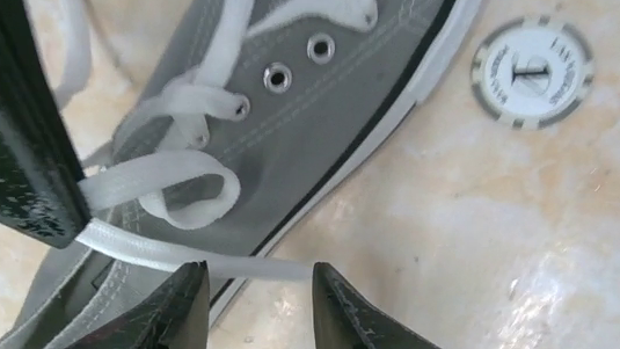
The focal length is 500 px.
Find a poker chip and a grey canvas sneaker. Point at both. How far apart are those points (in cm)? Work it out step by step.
Poker chip: at (534, 58), depth ≈ 18.0 cm
Grey canvas sneaker: at (315, 43), depth ≈ 15.9 cm
Offset in the image plane ≈ 8.1 cm
Depth offset = 18.0 - 15.9 = 2.1 cm
Distance = √(offset in the image plane² + depth offset²) = √(8.1² + 2.1²) = 8.4 cm
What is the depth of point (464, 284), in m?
0.191
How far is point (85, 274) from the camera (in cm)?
17.5
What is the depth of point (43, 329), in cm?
17.2
